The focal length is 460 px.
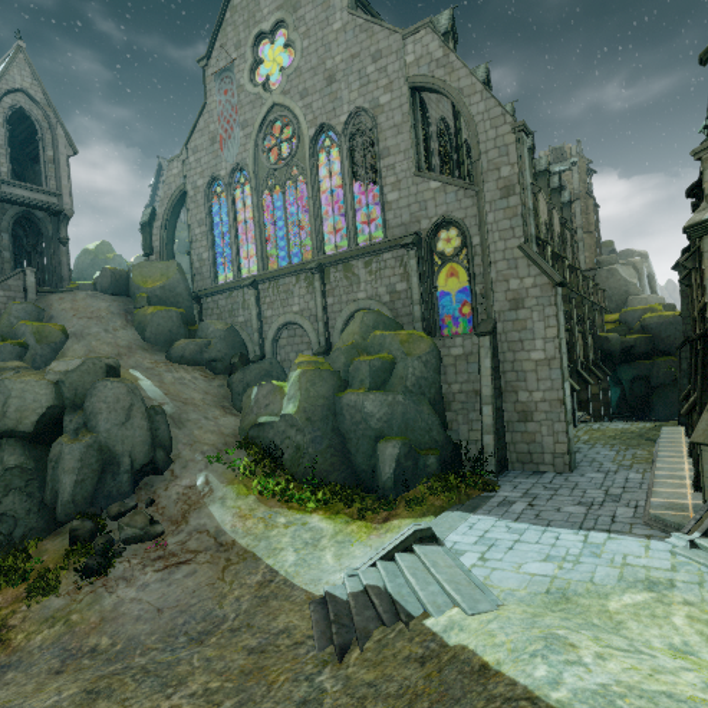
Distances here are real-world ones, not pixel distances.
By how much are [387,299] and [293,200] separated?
69.0 feet

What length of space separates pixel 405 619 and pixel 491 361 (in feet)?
38.8

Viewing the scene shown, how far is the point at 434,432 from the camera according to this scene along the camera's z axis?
17.8 metres

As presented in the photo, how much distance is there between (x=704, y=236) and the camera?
10.6 metres

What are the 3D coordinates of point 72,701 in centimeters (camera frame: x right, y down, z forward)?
(-511, 636, 851)

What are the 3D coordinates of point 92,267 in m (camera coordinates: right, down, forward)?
(-24.78, -8.15, 46.11)

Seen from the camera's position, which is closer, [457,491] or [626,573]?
[626,573]

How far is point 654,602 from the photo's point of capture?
7840mm

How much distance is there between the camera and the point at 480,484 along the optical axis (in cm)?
1631

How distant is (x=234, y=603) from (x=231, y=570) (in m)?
1.45

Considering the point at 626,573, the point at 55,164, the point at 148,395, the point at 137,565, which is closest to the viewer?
the point at 626,573

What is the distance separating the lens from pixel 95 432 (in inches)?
661

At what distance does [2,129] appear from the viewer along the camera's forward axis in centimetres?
2856

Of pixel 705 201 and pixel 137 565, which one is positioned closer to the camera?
pixel 705 201

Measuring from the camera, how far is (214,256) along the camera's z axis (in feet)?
98.9

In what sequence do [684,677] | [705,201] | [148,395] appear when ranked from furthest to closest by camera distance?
[148,395] → [705,201] → [684,677]

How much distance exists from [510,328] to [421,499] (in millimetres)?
8073

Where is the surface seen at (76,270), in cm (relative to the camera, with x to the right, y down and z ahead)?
(-2647, -793, 4653)

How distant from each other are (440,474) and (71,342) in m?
19.6

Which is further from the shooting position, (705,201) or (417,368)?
(417,368)

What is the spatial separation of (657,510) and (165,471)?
16.3 m

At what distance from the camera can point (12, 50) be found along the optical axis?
2992 centimetres

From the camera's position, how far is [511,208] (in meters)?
18.8
